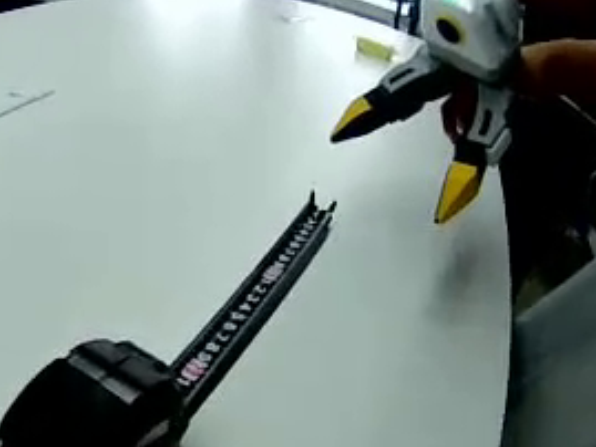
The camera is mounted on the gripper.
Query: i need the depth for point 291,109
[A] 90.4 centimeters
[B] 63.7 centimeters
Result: B
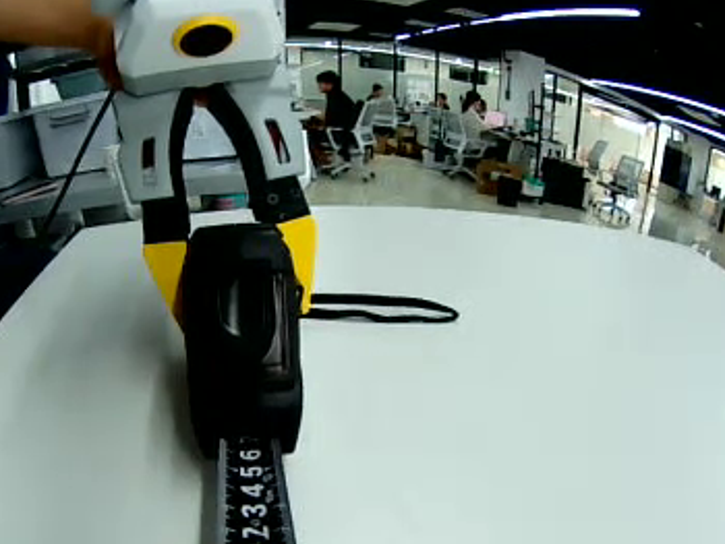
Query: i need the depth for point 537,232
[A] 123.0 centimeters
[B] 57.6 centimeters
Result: B
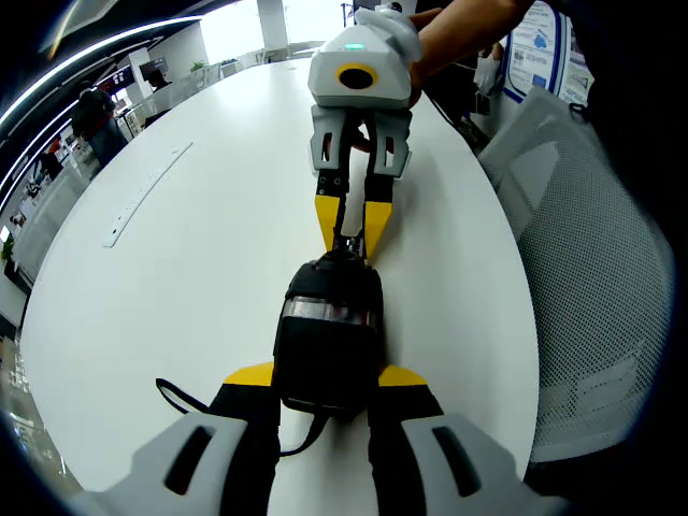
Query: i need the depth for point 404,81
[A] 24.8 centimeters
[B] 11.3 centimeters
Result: B
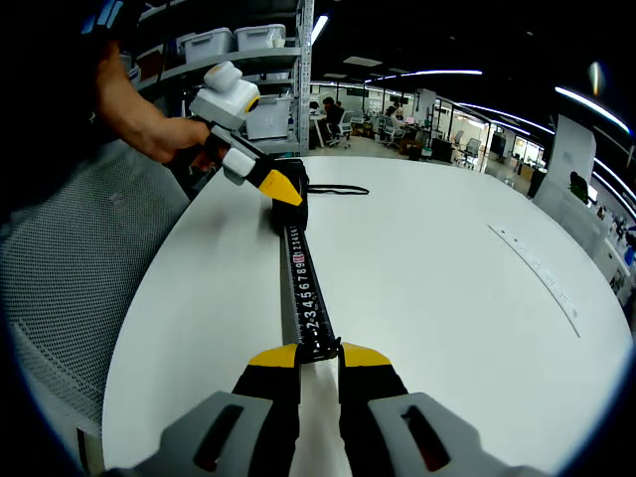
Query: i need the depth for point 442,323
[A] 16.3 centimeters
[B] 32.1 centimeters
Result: A
